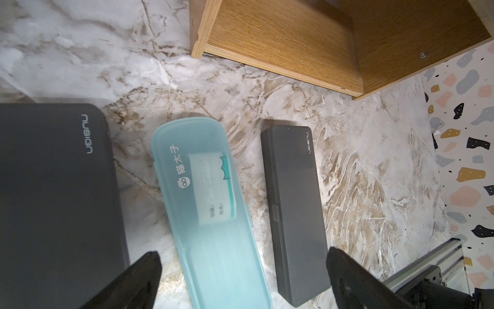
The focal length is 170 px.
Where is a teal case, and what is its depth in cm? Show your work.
Pixel: (198, 178)
Edges: (171, 228), (247, 207)
Apparent size = √((247 − 171)² + (228 − 207)²) = 79 px
Real size ≈ 7.5 cm
Distance from the camera = focal length × real size ÷ apparent size = 170 × 7.5 ÷ 79 = 16.1 cm
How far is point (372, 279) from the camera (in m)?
0.069
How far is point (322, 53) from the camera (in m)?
0.275
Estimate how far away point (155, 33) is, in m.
0.181
